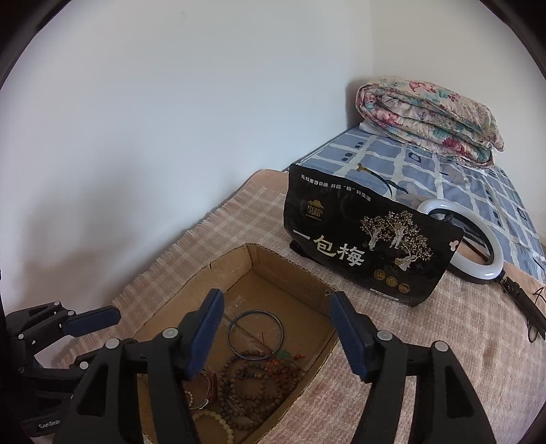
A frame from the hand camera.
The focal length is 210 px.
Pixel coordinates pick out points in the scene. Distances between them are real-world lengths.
[request] Tell me the distance between pixel (392, 320) and pixel (100, 261).
[reply] 470 millimeters
[request] Tell me the distance between pixel (333, 392) and pixel (259, 105).
[reply] 559 millimeters
[request] Tell me the distance between pixel (225, 96) and pixel (437, 309).
[reply] 538 millimeters
[request] Depth ordering question: pixel (333, 392) in front of pixel (100, 261) relative to the camera? Write 1 for yes and 0 for no.
[reply] 1
[request] At what distance from the camera does pixel (259, 105) appear?
[reply] 428 millimeters
[request] Out of pixel (392, 320) and pixel (225, 96), which one is the farther away?
[reply] Pixel (225, 96)
